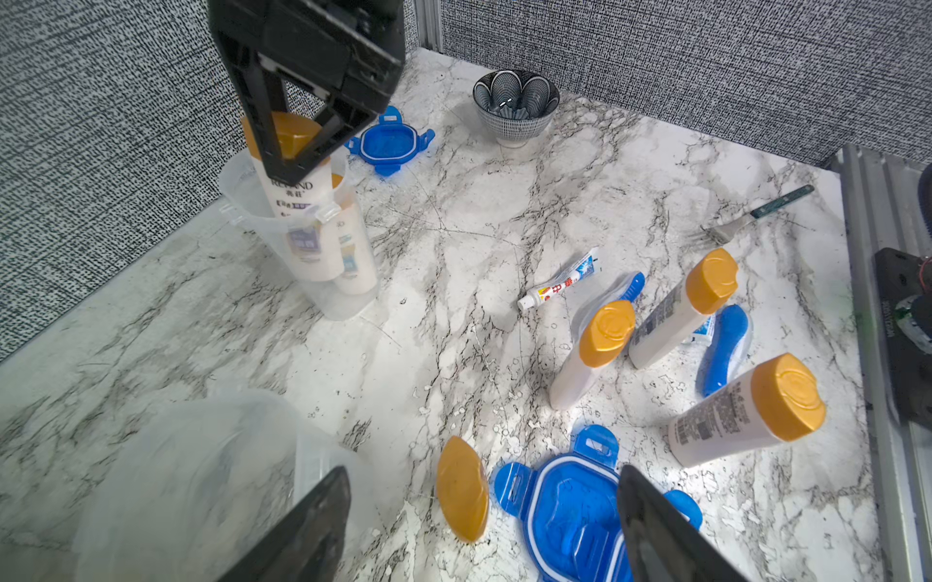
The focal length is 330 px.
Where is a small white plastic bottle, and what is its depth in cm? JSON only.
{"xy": [707, 287], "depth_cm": 20.6}
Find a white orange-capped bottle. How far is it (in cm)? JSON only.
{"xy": [607, 334], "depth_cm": 18.7}
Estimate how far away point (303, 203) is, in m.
0.20
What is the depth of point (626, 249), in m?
0.37
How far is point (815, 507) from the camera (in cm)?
24.7
